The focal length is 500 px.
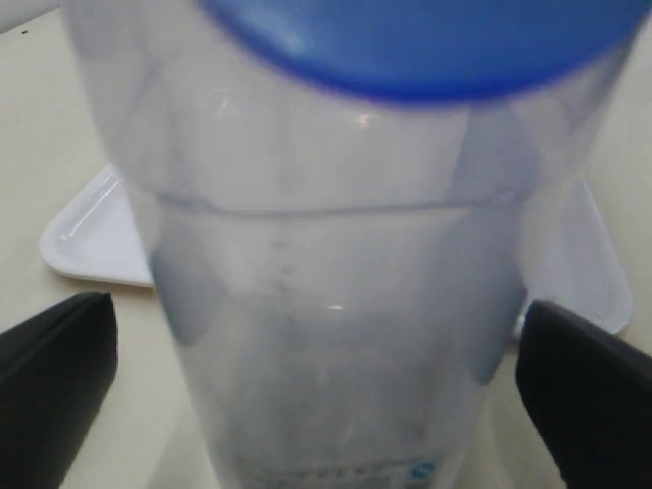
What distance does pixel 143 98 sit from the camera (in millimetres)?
378

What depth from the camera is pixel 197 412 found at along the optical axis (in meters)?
0.18

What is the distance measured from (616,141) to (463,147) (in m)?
0.10

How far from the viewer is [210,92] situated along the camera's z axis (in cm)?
38.2

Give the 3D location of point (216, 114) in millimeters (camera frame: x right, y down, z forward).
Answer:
(-75, -74, 350)

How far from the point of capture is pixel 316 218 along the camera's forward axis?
10.18 inches

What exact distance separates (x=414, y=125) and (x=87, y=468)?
0.858 ft

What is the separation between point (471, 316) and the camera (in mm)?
206

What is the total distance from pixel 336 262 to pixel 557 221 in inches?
4.50

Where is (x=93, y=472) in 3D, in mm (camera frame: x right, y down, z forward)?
(-73, 80, 161)

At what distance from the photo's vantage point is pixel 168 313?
21.1 cm

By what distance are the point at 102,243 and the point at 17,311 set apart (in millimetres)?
46

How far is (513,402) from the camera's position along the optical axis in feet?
0.58

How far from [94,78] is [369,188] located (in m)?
0.27

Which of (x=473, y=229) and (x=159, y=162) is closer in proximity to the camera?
(x=473, y=229)

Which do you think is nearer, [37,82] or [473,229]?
[473,229]

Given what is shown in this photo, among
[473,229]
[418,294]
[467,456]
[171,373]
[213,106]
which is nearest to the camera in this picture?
[467,456]

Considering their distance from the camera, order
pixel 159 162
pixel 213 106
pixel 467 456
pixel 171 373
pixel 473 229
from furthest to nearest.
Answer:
pixel 213 106, pixel 159 162, pixel 473 229, pixel 171 373, pixel 467 456

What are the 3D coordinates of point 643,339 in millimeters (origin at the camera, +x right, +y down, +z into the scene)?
(124, 46, 198)

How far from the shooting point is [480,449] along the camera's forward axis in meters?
0.16

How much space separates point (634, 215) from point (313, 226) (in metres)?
0.16

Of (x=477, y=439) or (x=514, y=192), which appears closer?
(x=477, y=439)

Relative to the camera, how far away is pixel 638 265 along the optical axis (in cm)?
23.1
